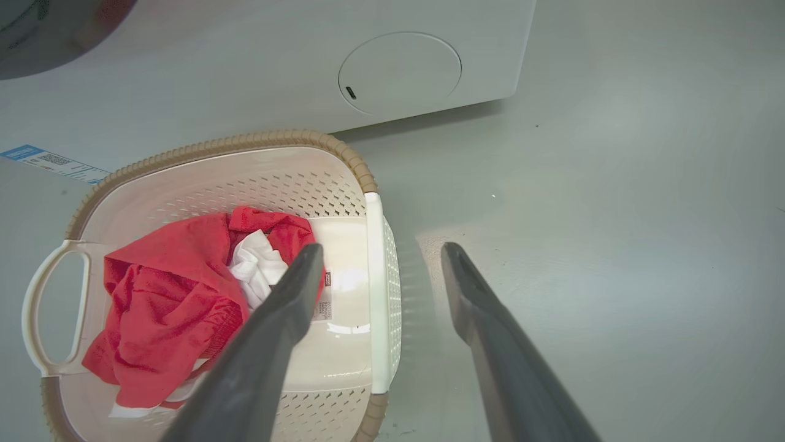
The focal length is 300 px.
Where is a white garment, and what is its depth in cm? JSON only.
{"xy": [257, 267], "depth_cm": 27.3}
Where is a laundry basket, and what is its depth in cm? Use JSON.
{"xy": [284, 170], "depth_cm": 25.8}
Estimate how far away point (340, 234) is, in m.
0.335
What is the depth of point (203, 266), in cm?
25.0
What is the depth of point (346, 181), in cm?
25.2
